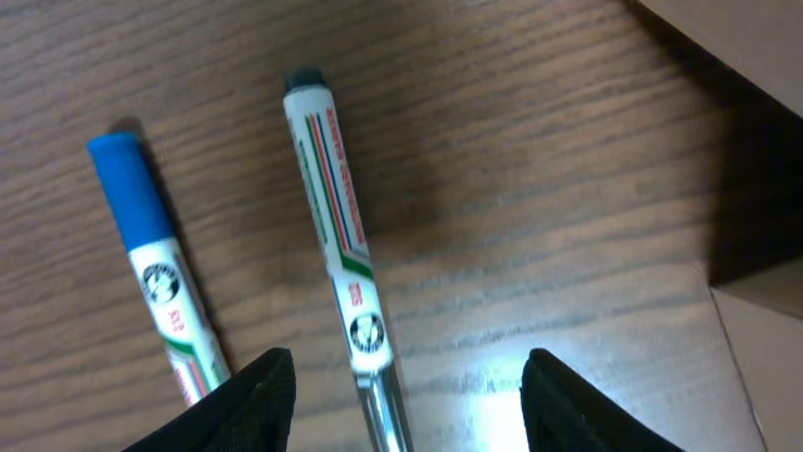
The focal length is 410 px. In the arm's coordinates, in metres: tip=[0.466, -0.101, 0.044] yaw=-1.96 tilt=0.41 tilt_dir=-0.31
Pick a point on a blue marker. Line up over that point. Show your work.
Blue marker: at (132, 195)
Spot straight below the gripper: (406, 314)
Offset right in the image ≈ -0.091 m
Offset up in the image ≈ 0.042 m
Image right, in the arm's axes = (cos(yaw), sin(yaw)) = (cos(-1.96), sin(-1.96)) = (-0.379, -0.925)
Image up, in the arm's axes = (-sin(yaw), cos(yaw)) = (0.925, -0.379)
Move = offset right · image right + offset up · image up = -0.091 · (-0.379, -0.925) + 0.042 · (0.925, -0.379) = (0.073, 0.068) m
Target = tip + move = (0.466, -0.101) + (0.073, 0.068) = (0.539, -0.033) m
Length of the move = √(0.073² + 0.068²) = 0.100 m
Lined up already (within 0.02 m)? 0.100 ≥ 0.02, so no
